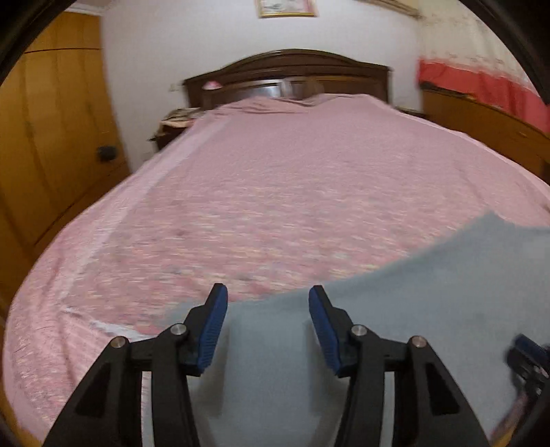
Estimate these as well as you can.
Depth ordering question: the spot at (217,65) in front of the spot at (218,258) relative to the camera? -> no
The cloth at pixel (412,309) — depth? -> about 11.8 centimeters
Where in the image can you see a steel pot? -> I can't spot any steel pot.
